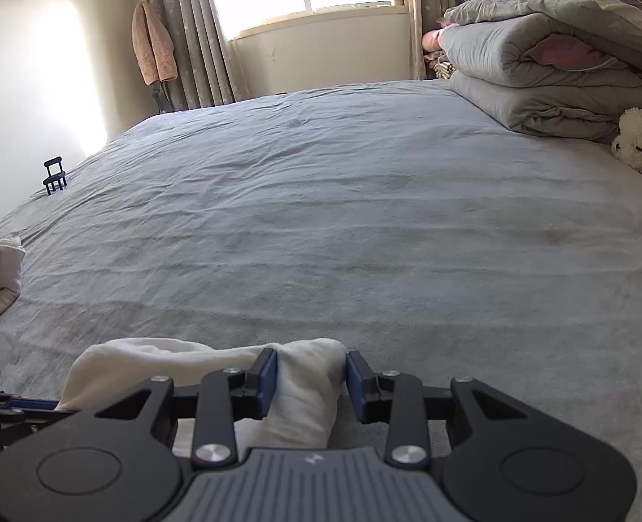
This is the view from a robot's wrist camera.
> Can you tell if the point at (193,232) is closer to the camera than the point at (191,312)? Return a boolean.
False
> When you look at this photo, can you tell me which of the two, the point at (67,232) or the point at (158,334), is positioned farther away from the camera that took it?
The point at (67,232)
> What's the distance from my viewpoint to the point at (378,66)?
204.2 cm
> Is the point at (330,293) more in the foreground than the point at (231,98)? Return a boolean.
True
